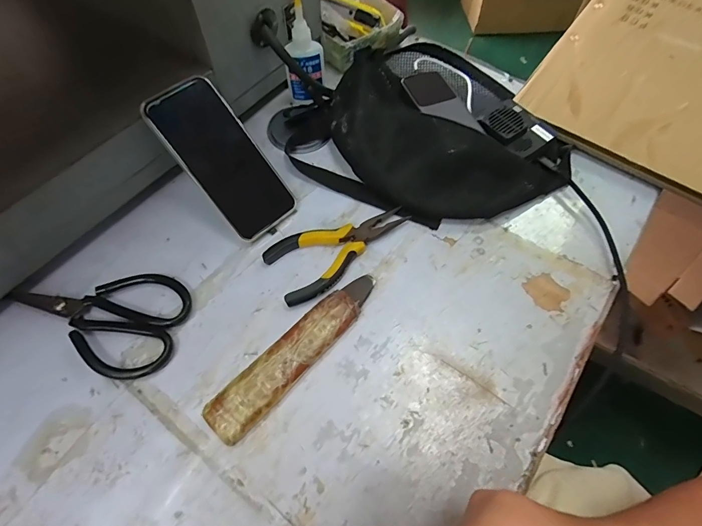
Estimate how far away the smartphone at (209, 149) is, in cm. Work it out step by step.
Edge pixels: (168, 89), (275, 225)
Real span across the view ≈ 17.7 cm
Span in the image = √((275 − 168)² + (225 − 89)²) = 173 px
Focal length ≈ 380 px
Distance from the camera = focal length × real span ÷ span in the image = 380 × 17.7 ÷ 173 = 38.9 cm
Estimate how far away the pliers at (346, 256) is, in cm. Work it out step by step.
Edge pixels: (263, 261), (410, 216)
Real span across the view ≈ 16.0 cm
Span in the image = √((410 − 263)² + (261 − 216)²) = 154 px
Distance from the camera = focal length × real span ÷ span in the image = 380 × 16.0 ÷ 154 = 39.5 cm
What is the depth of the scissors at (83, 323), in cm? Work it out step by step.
Edge pixels: (16, 300), (176, 279)
Real span across the view ≈ 15.2 cm
Span in the image = √((176 − 16)² + (300 − 279)²) = 161 px
Distance from the camera = focal length × real span ÷ span in the image = 380 × 15.2 ÷ 161 = 35.9 cm
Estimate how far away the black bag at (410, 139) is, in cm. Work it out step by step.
Edge pixels: (355, 54), (552, 192)
Real span across the view ≈ 27.7 cm
Span in the image = √((552 − 355)² + (192 − 54)²) = 241 px
Distance from the camera = focal length × real span ÷ span in the image = 380 × 27.7 ÷ 241 = 43.7 cm
